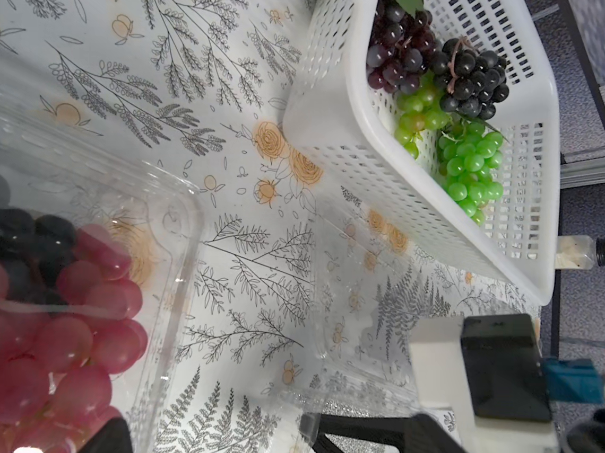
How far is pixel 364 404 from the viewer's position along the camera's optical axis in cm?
33.7

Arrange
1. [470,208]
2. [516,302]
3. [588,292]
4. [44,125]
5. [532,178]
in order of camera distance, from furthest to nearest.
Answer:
[588,292]
[516,302]
[532,178]
[470,208]
[44,125]

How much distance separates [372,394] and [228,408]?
0.537ft

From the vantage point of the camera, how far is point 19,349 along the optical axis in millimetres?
108

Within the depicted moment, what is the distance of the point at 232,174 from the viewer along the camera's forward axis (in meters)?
0.25

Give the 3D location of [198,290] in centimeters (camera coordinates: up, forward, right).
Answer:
(-3.9, 22.7, -6.8)

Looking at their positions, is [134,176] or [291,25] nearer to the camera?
[134,176]

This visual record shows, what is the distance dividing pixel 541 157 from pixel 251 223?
1.211 feet

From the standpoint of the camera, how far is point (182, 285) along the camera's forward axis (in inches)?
8.61

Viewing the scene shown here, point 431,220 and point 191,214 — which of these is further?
point 431,220

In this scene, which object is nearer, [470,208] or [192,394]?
[192,394]

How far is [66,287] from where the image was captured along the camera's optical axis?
0.450ft

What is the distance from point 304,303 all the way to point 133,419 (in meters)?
0.15

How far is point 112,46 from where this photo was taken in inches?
7.78

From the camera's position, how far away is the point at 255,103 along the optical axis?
271mm

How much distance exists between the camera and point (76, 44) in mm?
184

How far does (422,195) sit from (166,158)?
160 mm

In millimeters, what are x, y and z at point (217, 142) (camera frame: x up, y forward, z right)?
(54, 244, -60)

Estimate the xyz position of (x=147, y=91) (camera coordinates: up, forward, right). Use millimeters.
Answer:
(78, 211, -96)

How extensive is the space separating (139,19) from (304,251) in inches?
7.57

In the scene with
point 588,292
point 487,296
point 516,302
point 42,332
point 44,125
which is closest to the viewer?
point 42,332

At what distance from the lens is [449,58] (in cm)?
35.5

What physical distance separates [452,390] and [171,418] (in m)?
0.16
